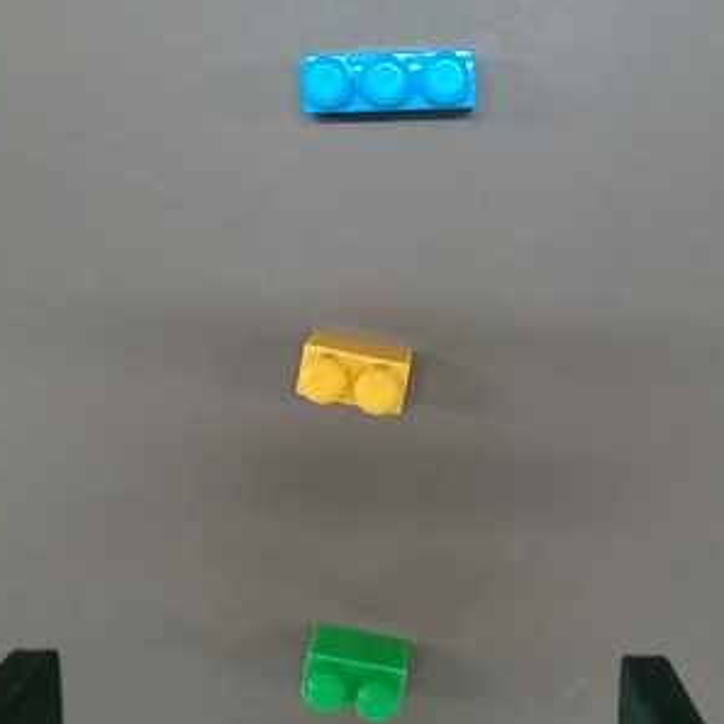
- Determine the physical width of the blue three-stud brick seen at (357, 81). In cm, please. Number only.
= 3
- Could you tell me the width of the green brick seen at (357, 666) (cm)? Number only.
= 6
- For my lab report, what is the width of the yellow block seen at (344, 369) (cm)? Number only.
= 4
